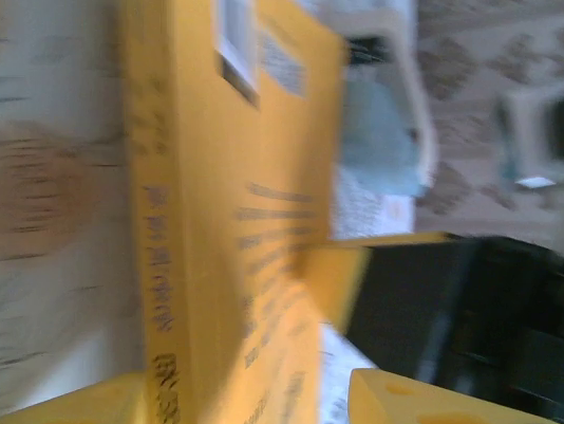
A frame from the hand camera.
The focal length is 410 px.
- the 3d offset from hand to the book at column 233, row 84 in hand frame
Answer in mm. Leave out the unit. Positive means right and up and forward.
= [-6, 61, 49]
